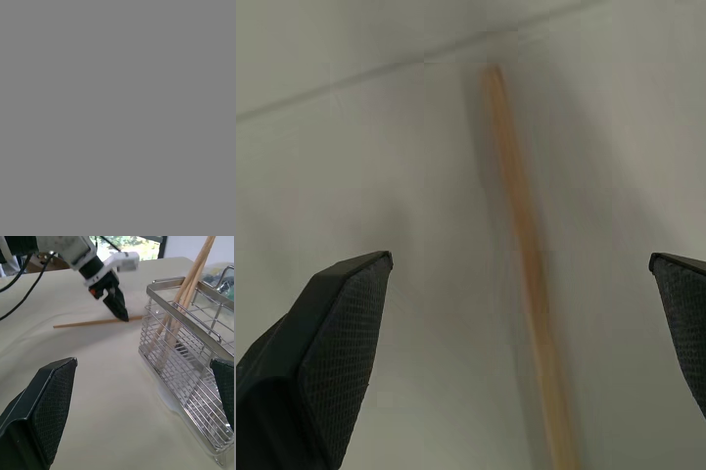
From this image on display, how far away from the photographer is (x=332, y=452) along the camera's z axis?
0.067 m

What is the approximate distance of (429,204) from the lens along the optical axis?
133 mm

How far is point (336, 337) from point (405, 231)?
0.216ft

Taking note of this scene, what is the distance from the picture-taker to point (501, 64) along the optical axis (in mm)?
139

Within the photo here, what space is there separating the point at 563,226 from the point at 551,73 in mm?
55

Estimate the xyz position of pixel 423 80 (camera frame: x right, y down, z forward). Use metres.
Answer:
(-0.017, -0.056, 0.141)

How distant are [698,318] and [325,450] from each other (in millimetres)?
76

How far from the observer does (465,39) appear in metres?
0.141

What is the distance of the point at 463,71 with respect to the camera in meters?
0.140

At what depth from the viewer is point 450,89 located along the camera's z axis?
0.457 ft

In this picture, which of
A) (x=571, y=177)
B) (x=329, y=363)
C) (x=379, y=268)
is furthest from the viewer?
(x=571, y=177)

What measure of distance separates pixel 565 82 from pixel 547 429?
11.6 centimetres

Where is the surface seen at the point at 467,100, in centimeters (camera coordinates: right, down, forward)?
(-0.1, -4.8, 13.8)

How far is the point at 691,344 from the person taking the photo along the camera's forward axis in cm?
8.2

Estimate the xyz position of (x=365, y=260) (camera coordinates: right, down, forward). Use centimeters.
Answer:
(-2.4, 0.6, 9.1)

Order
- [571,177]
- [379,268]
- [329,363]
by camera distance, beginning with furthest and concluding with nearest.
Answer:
1. [571,177]
2. [379,268]
3. [329,363]

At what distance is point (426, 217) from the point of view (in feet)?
0.433

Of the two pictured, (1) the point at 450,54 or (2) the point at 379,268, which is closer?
(2) the point at 379,268

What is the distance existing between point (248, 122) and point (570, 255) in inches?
4.92

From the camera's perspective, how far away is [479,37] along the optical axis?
140 millimetres

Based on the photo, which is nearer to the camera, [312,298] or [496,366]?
[312,298]

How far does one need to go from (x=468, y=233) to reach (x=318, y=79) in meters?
0.081
